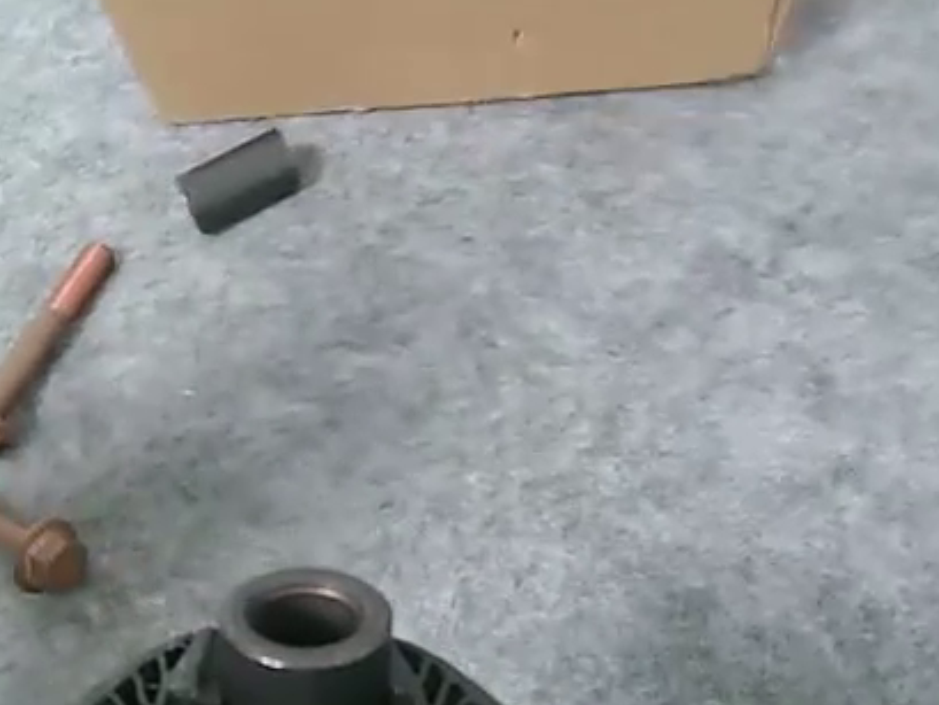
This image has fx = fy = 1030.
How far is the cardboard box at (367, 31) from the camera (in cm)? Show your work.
True span ≈ 18.6 cm
Endpoints: (118, 31), (779, 31)
Apparent span = 779 - 118 = 661 px
Distance = focal length × true span / apparent span = 1030 × 18.6 / 661 = 29.0 cm
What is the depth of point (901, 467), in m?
0.24
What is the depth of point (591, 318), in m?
0.27
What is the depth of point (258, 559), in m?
0.26
